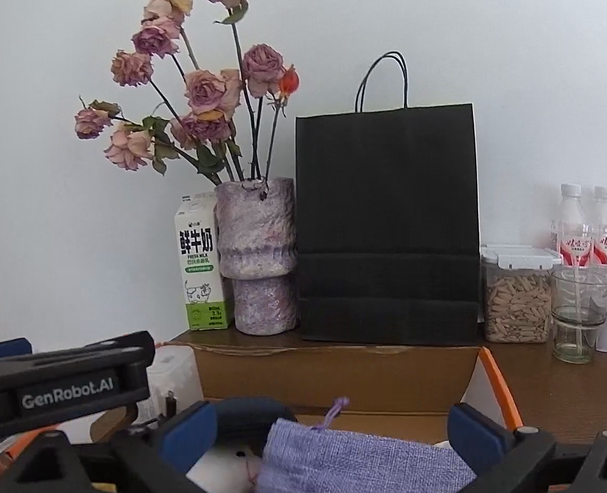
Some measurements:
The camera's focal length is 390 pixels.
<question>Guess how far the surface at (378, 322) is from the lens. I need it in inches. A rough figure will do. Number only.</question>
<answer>21</answer>
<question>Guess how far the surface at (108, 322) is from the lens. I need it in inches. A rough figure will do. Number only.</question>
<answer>35</answer>
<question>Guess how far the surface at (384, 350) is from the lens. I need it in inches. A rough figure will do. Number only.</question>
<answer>13</answer>
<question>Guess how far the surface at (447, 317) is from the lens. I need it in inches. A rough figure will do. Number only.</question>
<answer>20</answer>
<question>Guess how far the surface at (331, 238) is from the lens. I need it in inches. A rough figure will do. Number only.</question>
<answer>22</answer>
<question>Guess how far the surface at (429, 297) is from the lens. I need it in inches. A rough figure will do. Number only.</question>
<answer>20</answer>
